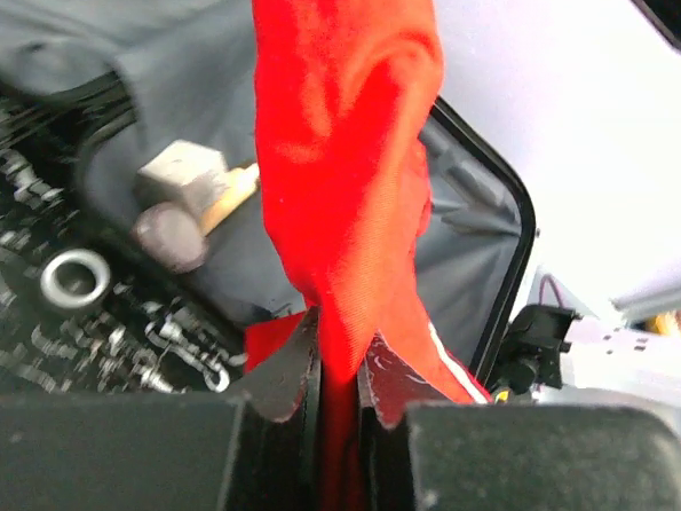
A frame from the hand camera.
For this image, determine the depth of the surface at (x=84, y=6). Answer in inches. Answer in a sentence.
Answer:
The estimated depth of the surface at (x=84, y=6) from the camera is 14.5 inches.
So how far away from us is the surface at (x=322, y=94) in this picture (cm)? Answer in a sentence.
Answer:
From the viewpoint of this photo, the surface at (x=322, y=94) is 13.9 centimeters away.
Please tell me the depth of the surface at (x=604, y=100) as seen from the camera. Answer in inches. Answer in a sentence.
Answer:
Looking through the camera, the surface at (x=604, y=100) is about 22.9 inches away.
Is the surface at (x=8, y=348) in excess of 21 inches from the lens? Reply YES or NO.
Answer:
NO
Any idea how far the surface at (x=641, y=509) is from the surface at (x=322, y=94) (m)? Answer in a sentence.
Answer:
The surface at (x=322, y=94) lies at a distance from the surface at (x=641, y=509) of about 0.131 meters.
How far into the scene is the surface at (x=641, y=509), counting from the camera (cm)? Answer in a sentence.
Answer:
The surface at (x=641, y=509) is at a depth of 2.8 centimeters.
